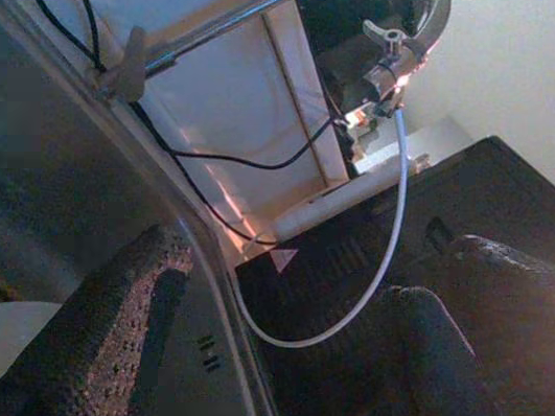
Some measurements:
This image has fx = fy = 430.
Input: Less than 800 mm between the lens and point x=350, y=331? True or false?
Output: True
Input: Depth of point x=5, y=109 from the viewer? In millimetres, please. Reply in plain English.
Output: Its depth is about 389 mm.
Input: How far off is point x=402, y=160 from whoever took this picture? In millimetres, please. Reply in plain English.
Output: Estimated at 414 mm.
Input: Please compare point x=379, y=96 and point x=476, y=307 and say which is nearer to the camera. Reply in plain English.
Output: point x=476, y=307
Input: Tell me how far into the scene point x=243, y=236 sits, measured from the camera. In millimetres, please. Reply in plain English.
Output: That's 739 mm.
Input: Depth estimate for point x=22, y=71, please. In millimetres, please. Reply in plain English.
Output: 374 mm, roughly.
